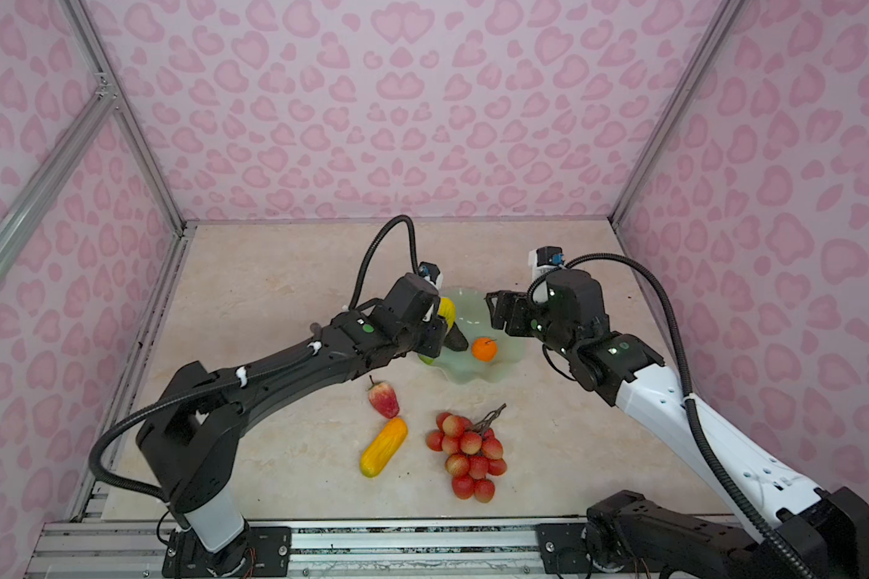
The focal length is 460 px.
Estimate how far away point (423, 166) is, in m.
1.14
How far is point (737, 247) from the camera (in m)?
0.88
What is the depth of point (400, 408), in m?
0.90
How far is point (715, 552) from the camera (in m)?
0.49
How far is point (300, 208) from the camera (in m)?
1.24
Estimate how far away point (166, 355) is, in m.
1.00
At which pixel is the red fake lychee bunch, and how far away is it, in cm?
(474, 455), 79.5 cm
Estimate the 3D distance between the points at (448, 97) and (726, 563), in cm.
87.5
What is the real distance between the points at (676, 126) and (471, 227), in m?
0.50
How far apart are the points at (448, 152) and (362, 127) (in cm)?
22.0
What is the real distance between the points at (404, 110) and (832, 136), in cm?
72.5
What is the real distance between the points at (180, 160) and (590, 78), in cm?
95.1
